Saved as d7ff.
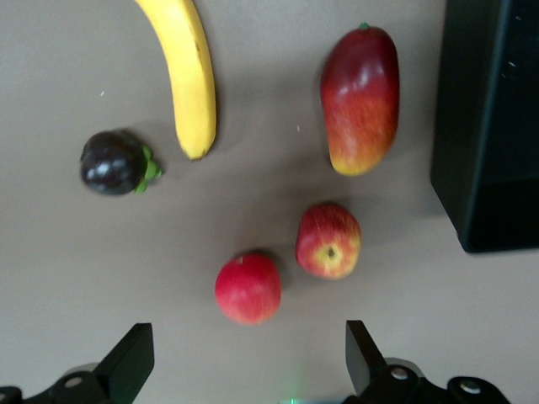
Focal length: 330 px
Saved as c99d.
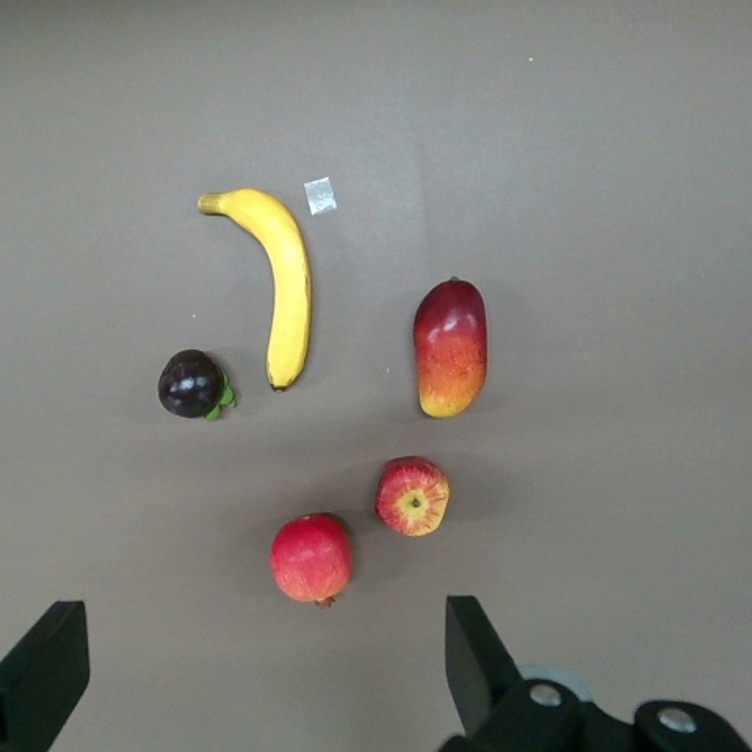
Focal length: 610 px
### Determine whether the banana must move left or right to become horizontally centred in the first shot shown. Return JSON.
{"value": "right"}

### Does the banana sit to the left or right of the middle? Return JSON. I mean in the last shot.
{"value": "left"}

